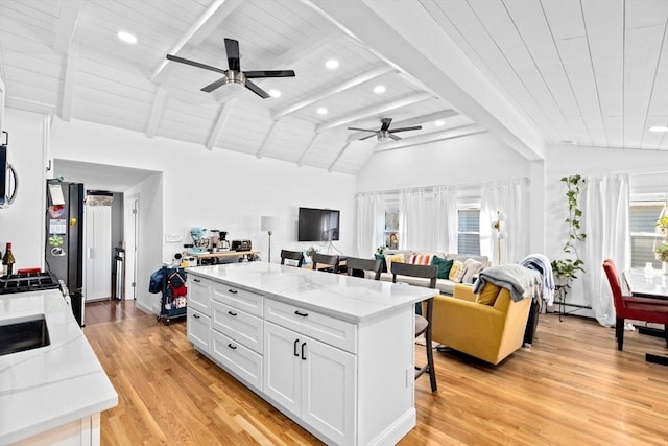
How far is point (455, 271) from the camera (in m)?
5.49
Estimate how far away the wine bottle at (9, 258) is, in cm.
265.2
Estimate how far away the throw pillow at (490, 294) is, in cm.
316.0
